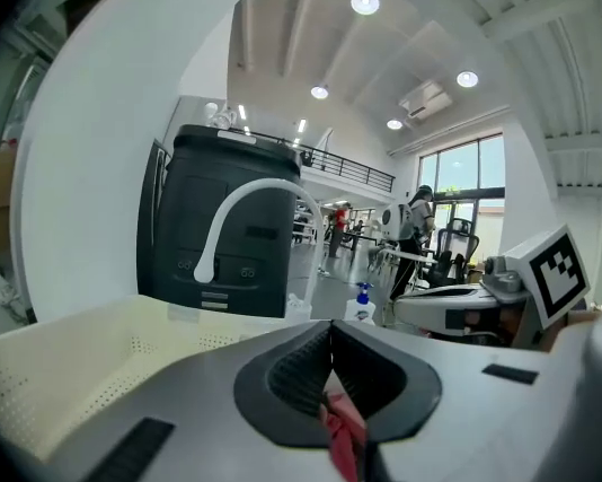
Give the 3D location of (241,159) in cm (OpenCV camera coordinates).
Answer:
(-21.5, -28.4, 56.1)

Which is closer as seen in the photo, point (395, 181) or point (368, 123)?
point (368, 123)

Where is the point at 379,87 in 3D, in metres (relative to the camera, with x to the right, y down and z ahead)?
(2.143, -4.525, 3.562)

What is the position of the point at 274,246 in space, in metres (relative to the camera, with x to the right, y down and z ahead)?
(-0.101, 0.022, 0.651)

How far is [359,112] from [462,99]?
331.8 centimetres

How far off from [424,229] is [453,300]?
1853mm

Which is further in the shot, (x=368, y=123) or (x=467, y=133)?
(x=368, y=123)

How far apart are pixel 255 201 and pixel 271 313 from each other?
450mm

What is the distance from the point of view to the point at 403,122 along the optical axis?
4339 mm

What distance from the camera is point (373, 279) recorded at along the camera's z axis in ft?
9.054

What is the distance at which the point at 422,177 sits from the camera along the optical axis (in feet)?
16.007

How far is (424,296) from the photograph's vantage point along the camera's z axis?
0.154 metres

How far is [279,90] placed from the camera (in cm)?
428.3

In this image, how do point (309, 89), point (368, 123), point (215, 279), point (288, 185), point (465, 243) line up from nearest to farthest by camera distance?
point (288, 185) → point (215, 279) → point (465, 243) → point (309, 89) → point (368, 123)

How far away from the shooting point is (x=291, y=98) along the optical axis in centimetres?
445.0

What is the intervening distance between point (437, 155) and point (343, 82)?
12.751ft

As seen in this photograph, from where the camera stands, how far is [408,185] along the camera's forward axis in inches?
203.46

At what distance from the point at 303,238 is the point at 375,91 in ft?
17.298

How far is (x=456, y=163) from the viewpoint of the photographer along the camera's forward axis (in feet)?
11.746

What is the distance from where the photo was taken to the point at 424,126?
3.992m

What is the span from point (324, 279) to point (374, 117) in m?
5.843

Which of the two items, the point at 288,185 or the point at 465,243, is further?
the point at 465,243

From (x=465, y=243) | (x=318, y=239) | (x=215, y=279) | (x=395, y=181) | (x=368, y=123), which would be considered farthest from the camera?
(x=395, y=181)
